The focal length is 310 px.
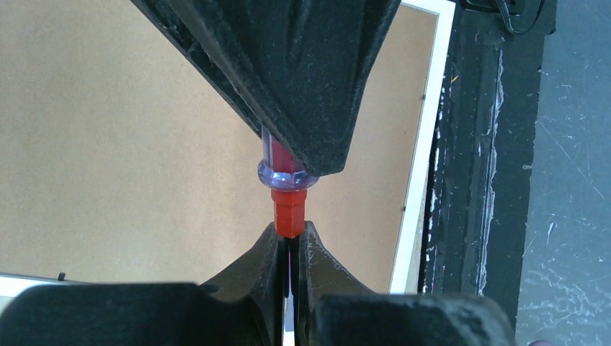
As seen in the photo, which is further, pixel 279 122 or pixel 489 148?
pixel 489 148

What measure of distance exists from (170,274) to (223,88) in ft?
0.774

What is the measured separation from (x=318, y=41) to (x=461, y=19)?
321mm

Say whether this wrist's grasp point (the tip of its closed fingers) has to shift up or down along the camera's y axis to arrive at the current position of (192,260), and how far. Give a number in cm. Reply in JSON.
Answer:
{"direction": "down", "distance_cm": 5.0}

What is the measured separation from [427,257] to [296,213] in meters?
0.256

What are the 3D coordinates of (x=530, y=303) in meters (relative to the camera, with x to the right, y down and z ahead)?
(0.239, 0.138, 0.332)

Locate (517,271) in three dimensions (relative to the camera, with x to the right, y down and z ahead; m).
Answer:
(0.223, 0.102, 0.329)

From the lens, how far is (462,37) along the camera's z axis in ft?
1.043

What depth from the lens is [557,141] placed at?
335mm

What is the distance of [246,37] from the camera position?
58 mm

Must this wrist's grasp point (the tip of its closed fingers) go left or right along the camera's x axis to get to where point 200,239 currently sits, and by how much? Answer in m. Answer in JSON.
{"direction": "left", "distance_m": 0.089}

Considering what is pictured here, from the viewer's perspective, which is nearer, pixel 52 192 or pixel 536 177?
pixel 52 192

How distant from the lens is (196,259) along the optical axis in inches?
10.73

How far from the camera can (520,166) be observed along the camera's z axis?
1.077 feet

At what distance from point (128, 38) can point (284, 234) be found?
0.823 feet

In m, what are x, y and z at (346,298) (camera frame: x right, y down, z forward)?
(0.004, 0.013, 0.033)

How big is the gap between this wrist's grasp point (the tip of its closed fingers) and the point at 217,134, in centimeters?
15.9

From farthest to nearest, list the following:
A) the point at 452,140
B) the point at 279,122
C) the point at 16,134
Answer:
the point at 452,140 → the point at 16,134 → the point at 279,122

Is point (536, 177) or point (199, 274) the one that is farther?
point (536, 177)

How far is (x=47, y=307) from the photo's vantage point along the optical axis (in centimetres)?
3.2

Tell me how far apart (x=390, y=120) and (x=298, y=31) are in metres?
0.252

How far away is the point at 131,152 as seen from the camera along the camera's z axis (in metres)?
0.263

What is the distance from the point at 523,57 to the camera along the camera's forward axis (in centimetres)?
32.6

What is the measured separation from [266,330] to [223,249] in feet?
0.688

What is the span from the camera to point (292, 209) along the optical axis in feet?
0.338

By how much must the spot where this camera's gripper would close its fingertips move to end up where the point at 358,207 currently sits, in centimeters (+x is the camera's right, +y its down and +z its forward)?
(5.4, 0.6, 14.9)

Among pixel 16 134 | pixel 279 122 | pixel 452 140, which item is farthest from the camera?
pixel 452 140
